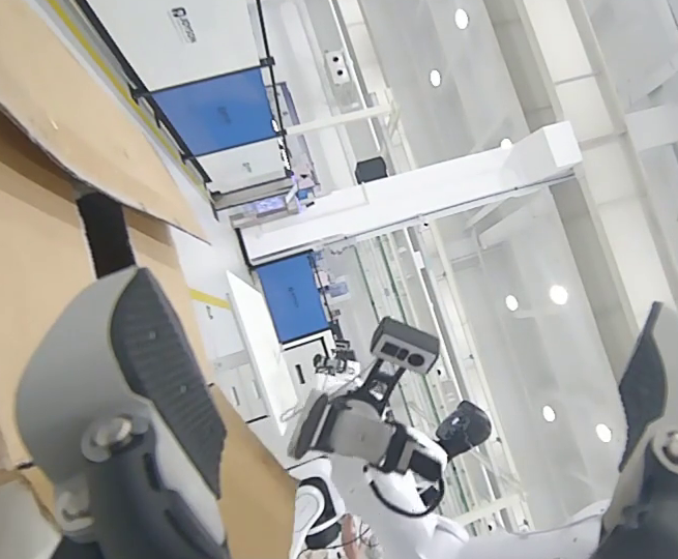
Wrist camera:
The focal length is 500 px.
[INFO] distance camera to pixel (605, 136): 5851 millimetres
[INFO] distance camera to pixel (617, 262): 5941 millimetres
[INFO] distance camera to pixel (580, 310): 6671 millimetres
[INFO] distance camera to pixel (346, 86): 7018 millimetres
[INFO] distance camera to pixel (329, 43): 6979 millimetres
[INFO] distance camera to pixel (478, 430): 2102 millimetres
